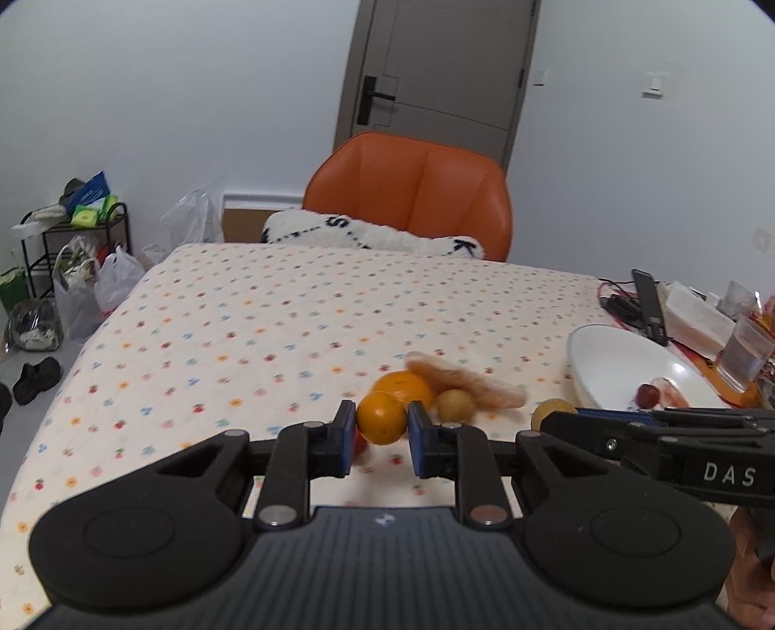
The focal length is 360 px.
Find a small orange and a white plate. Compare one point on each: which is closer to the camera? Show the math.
Small orange: pixel (380, 418), depth ≈ 14.2 cm
White plate: pixel (612, 362), depth ≈ 31.6 cm
Compare the depths: 14.2 < 31.6
Answer: small orange
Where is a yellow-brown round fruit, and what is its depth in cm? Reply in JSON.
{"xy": [456, 405], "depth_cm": 22.8}
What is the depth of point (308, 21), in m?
1.133
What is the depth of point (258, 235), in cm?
154.1
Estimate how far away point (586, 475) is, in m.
0.072
